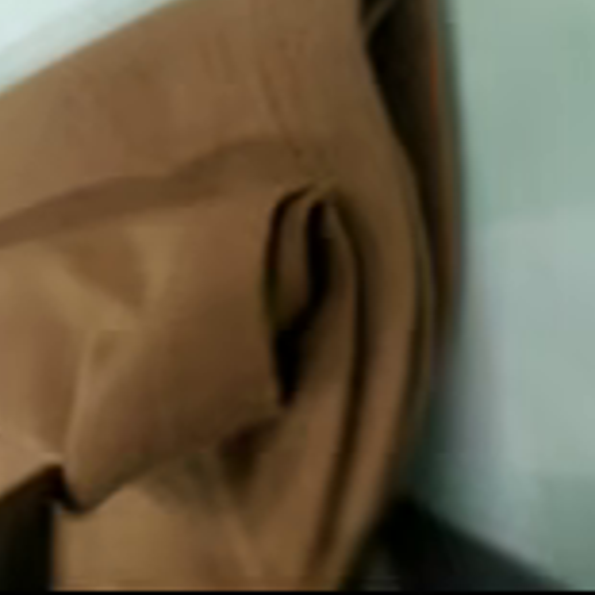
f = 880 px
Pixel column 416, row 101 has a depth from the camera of 14.2 centimeters.
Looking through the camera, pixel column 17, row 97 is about 19.9 centimeters away.
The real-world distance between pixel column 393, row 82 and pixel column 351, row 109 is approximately 0.8 centimeters.
